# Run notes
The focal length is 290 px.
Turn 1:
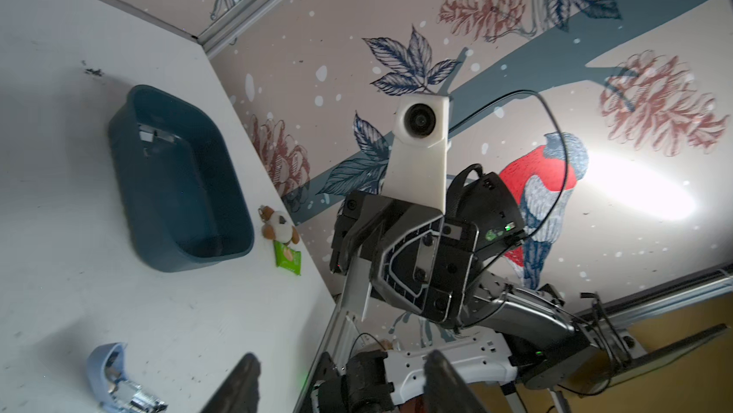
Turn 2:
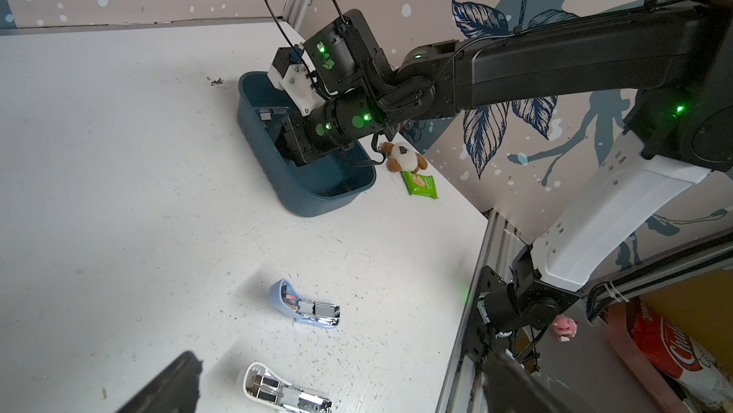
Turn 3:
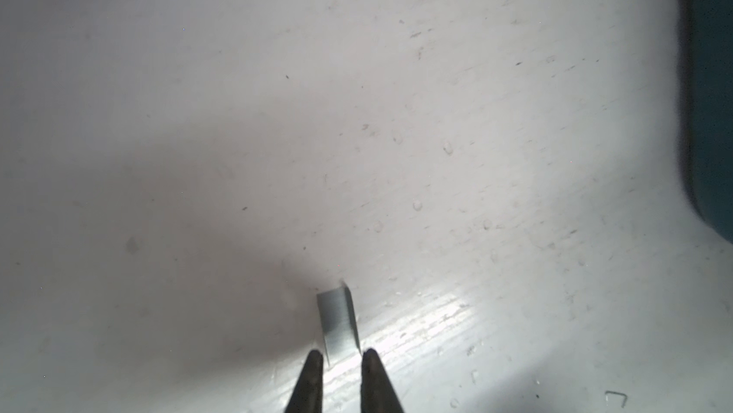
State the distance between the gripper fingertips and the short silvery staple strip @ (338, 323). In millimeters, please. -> approx. 19 mm
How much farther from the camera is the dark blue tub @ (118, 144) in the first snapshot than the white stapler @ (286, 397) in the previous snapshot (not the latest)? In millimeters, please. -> 80 mm
